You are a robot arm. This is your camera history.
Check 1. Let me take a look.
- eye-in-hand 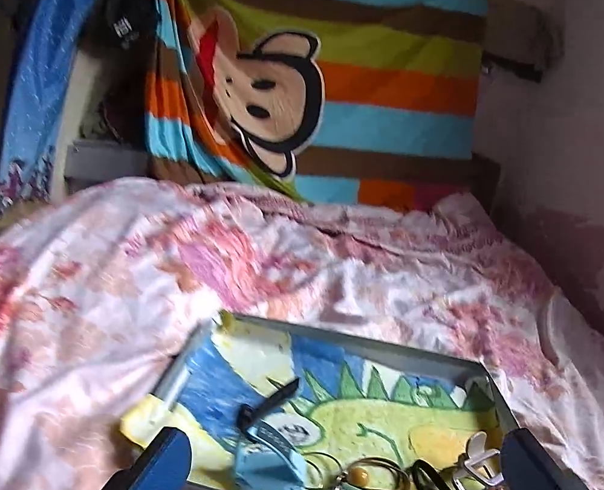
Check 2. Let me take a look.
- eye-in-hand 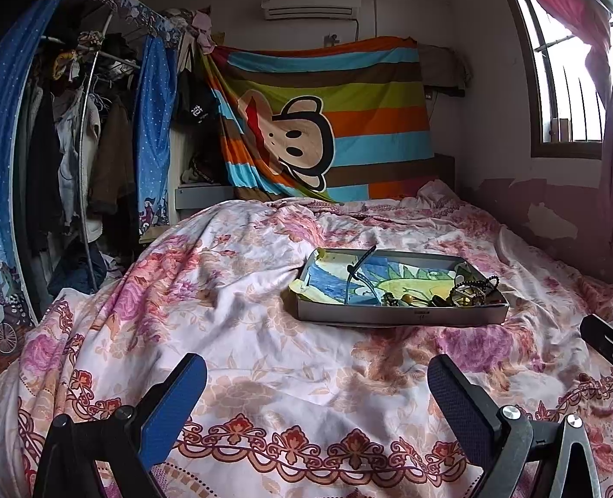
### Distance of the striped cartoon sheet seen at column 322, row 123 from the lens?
Approx. 65.2 inches.

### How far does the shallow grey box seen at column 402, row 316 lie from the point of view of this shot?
Approx. 14.0 inches.

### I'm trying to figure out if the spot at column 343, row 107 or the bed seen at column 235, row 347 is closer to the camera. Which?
The bed seen at column 235, row 347.

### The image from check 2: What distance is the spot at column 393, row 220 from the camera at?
Approx. 51.1 inches.

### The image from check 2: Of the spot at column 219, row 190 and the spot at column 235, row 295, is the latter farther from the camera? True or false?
False.

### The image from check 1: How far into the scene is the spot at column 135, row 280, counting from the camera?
Approx. 17.1 inches.

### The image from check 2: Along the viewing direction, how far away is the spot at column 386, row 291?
Approx. 18.4 inches.

